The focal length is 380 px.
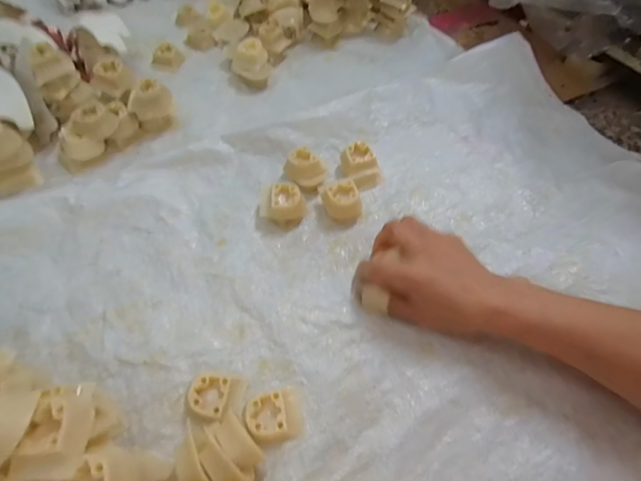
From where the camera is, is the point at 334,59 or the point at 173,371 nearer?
the point at 173,371

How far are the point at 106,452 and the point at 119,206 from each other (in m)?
0.248

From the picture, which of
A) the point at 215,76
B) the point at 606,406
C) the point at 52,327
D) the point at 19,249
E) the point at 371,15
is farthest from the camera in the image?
the point at 371,15

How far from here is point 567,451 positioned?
0.286m

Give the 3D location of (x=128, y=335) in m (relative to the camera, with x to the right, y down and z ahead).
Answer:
(-0.168, 0.083, 0.332)

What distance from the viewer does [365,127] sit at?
477 millimetres

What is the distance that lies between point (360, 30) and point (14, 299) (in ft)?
1.931

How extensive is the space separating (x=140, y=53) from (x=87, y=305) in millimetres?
398

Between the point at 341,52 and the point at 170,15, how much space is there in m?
0.313

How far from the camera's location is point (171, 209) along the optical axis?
40.2 centimetres

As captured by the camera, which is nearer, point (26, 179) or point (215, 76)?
point (26, 179)

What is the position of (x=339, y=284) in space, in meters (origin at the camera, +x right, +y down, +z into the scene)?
(0.018, 0.042, 0.362)

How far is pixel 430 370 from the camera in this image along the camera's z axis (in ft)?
1.043

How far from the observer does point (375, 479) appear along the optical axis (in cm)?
27.6

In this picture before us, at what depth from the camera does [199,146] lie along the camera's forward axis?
0.439m

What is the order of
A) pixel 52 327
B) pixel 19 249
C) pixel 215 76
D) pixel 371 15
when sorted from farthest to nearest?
pixel 371 15 → pixel 215 76 → pixel 19 249 → pixel 52 327

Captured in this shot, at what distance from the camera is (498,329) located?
0.988 ft

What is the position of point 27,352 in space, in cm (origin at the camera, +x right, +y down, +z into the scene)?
(-24.6, 9.4, 31.7)

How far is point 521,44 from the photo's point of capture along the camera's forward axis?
52.4 cm

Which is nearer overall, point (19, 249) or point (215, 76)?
point (19, 249)

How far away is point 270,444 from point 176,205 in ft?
0.837

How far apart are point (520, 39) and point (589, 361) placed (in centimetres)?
45.2

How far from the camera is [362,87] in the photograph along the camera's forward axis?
0.530 metres
